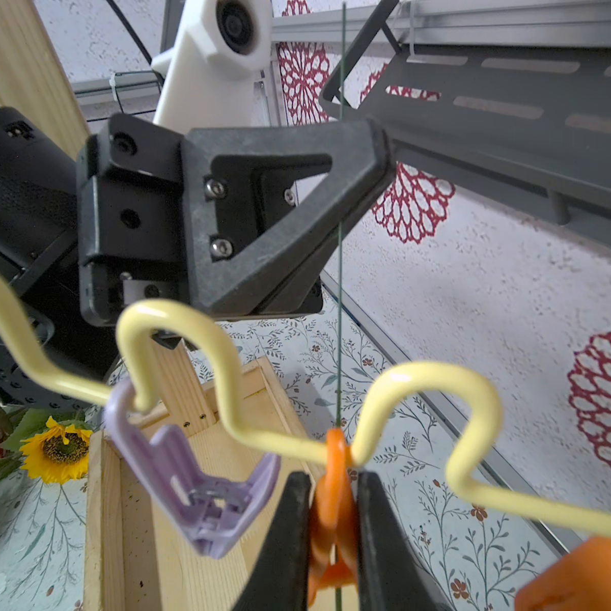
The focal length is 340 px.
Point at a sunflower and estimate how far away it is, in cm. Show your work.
Location: (57, 450)
Endpoints: (47, 483), (64, 427)
Apparent size = sqrt((64 - 47)^2 + (483 - 427)^2) = 59 px
Real size: about 7.5 cm
Distance from the camera = focal length * real size / apparent size = 340 * 7.5 / 59 = 43.2 cm
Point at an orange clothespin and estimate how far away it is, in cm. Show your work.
Location: (335, 507)
Endpoints: (310, 517), (357, 518)
Apparent size = sqrt((357 - 310)^2 + (518 - 517)^2) = 47 px
Real size: about 1.1 cm
Distance from the camera = focal length * real size / apparent size = 340 * 1.1 / 47 = 8.0 cm
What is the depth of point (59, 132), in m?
0.261
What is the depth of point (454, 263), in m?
0.421
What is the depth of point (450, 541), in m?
0.360
